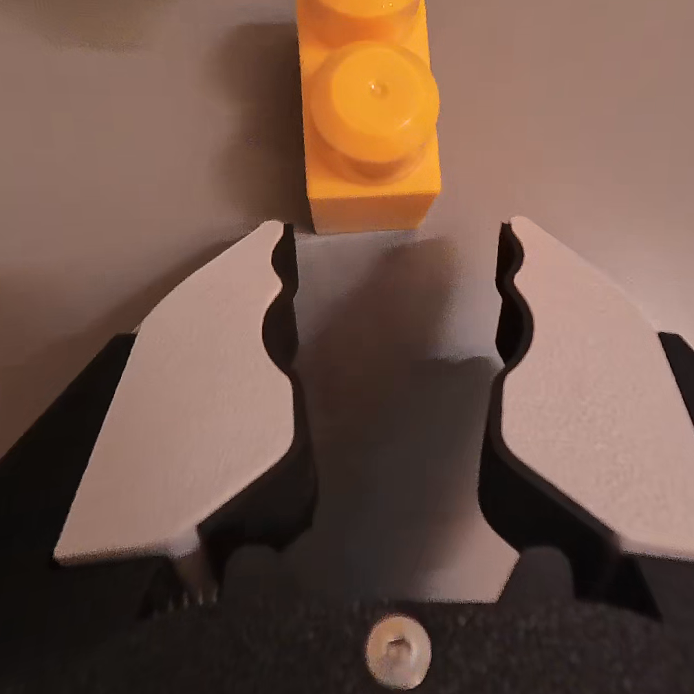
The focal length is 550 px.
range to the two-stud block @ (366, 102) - 4.0 inches
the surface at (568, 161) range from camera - 6.3 inches
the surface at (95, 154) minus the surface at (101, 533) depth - 3.6 inches
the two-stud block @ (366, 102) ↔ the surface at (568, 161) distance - 3.5 inches
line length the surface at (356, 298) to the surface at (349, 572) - 2.9 inches
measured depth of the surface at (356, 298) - 6.3 inches
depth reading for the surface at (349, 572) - 6.3 inches
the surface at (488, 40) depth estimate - 6.3 inches
